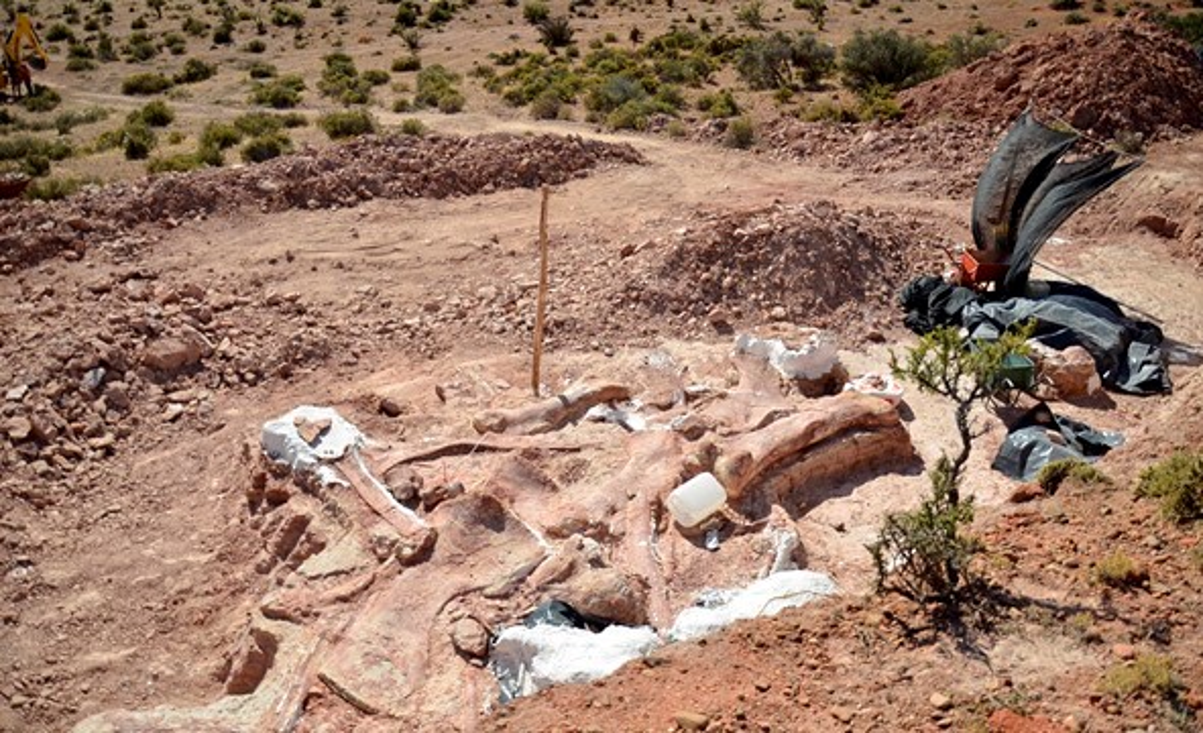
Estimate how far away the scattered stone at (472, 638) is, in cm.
648.4
